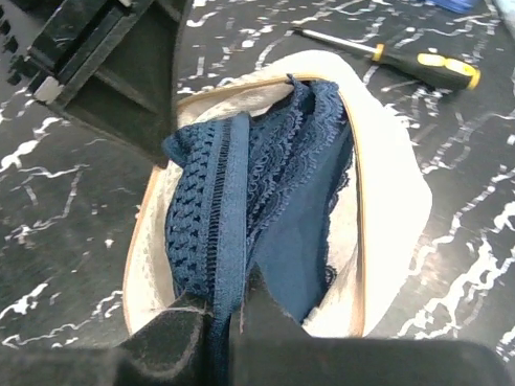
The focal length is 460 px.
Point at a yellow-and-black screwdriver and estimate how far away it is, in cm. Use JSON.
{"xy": [443, 71], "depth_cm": 36.6}
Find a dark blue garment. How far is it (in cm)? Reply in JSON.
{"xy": [264, 164], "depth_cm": 13.1}
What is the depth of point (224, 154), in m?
0.13
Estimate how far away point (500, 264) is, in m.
0.36
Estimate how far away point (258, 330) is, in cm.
8.6
